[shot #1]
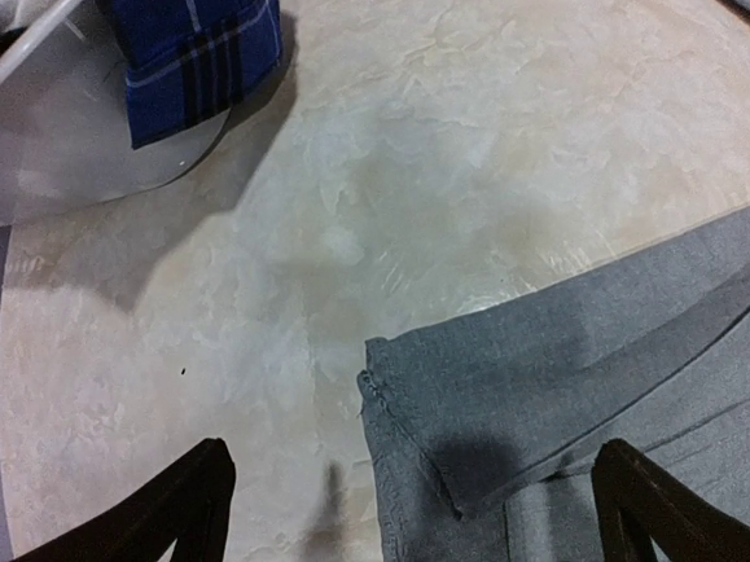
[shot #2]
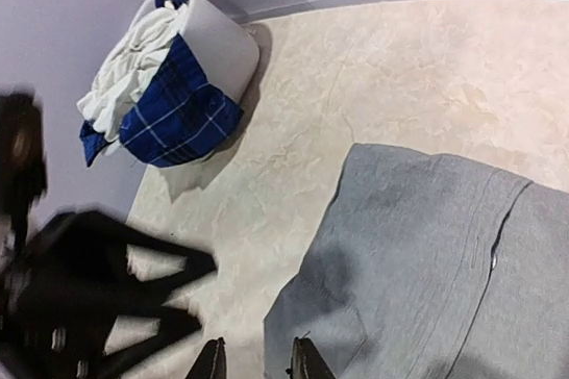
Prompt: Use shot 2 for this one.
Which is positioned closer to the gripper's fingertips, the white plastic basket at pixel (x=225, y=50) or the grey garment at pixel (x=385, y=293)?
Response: the grey garment

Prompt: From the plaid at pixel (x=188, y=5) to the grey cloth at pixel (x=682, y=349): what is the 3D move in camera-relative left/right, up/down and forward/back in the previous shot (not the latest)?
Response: 22.1cm to the right, then 15.1cm down, then 1.9cm forward

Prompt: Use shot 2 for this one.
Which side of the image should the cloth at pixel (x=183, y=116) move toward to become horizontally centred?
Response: right

